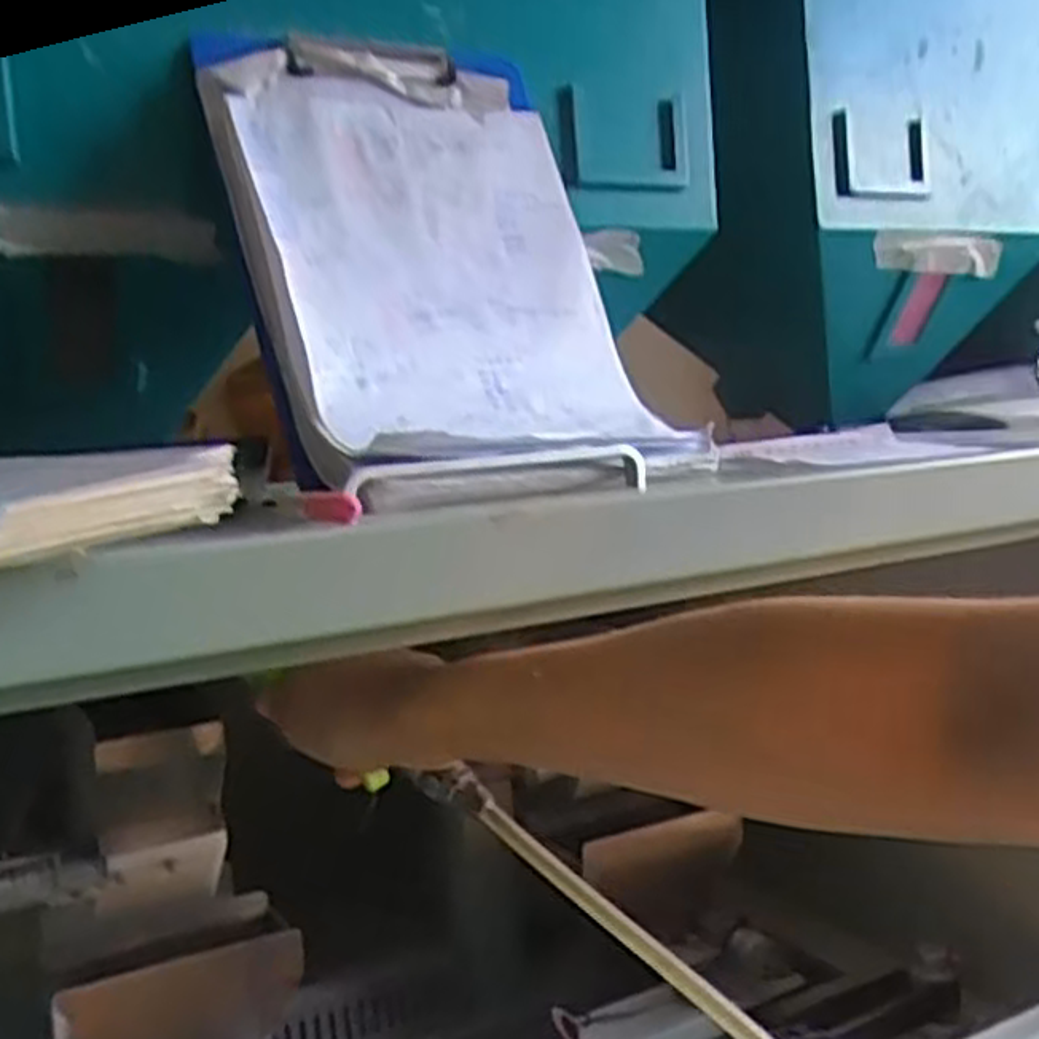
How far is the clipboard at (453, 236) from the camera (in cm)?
61.8
